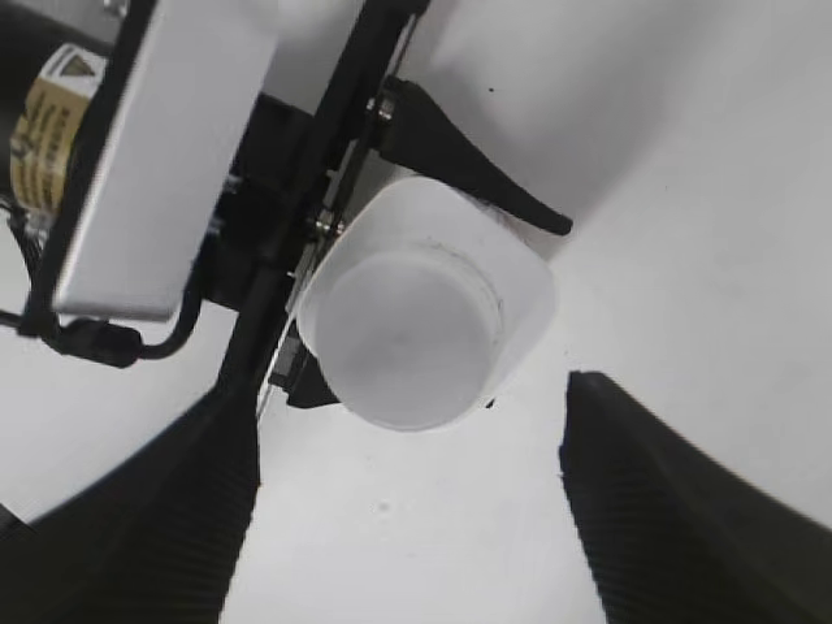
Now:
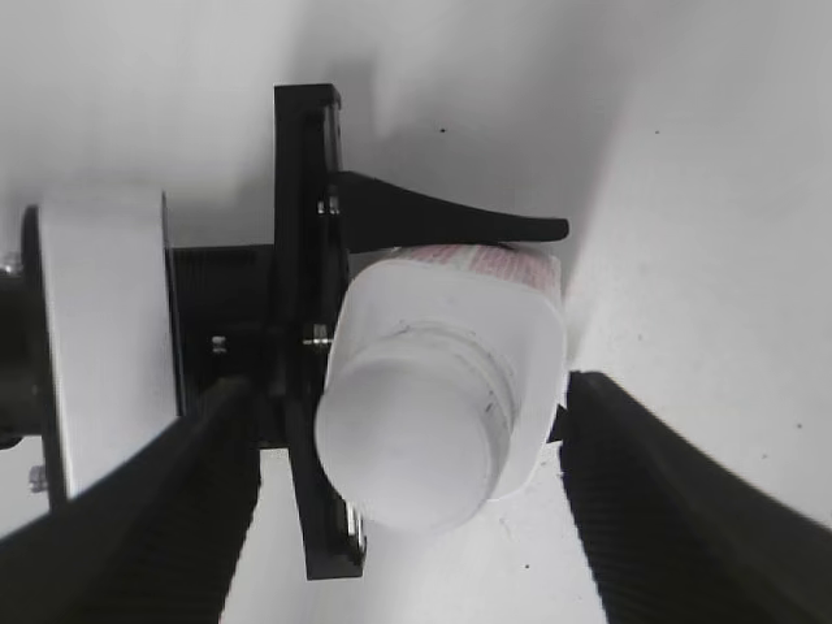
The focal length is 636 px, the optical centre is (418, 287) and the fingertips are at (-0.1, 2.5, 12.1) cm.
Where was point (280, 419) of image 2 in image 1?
[250, 280]
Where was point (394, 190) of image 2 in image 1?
[448, 123]
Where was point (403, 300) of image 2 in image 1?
[438, 221]
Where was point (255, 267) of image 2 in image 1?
[287, 128]
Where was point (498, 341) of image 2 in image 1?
[507, 294]
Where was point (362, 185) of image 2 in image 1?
[424, 104]
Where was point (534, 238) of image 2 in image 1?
[539, 224]
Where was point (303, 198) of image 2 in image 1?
[358, 86]
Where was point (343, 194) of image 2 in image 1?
[402, 103]
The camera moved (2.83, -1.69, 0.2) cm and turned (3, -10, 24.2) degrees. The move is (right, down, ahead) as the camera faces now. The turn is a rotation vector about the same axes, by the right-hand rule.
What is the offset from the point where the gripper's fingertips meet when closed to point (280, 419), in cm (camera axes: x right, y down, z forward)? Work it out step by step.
Same point in image 1: (250, 280)
Lens distortion: small
Without the rotation = (250, 280) rotated by (-3, 10, -24.2) degrees = (379, 357)
Shift in x = 379 - 280 = 99 px
Pixels from centre = 379 - 418 = -39 px
Depth = (focal length * move right - pixels from centre * move ahead) / shift = (636 * 2.83 - (-39) * 0.2) / 99 = (1799.88 - (-7.8)) / 99 = 1807.68 / 99 = 18.3 cm
Right of the camera = (x - centre x) * depth / focal length = (280 - 418) * 18.3 / 636 = -4.0 cm
Down from the camera = (y - centre y) * depth / focal length = (419 - 287) * 18.3 / 636 = 3.8 cm
From the fingertips = (right, down, depth) - fingertips = (-4.0, 3.8, 18.3) - (-0.1, 2.5, 12.1) = (-3.9, 1.3, 6.2) cm
Between the fingers? no
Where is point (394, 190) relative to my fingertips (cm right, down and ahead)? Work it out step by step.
Same point in image 1: (448, 123)
Lens distortion: small
Without the rotation = (448, 123) rotated by (-3, 10, -24.2) degrees = (493, 134)
Shift in x = 493 - 394 = 99 px
Pixels from centre = 493 - 418 = 75 px
Depth = (focal length * move right - pixels from centre * move ahead) / shift = (636 * 2.83 - 75 * 0.2) / 99 = (1799.88 - 15) / 99 = 1784.88 / 99 = 18.0 cm
Right of the camera = (x - centre x) * depth / focal length = (394 - 418) * 18.0 / 636 = -0.7 cm
Down from the camera = (y - centre y) * depth / focal length = (190 - 287) * 18.0 / 636 = -2.7 cm
From the fingertips = (right, down, depth) - fingertips = (-0.7, -2.7, 18.0) - (-0.1, 2.5, 12.1) = (-0.6, -5.2, 5.9) cm
Between the fingers? no
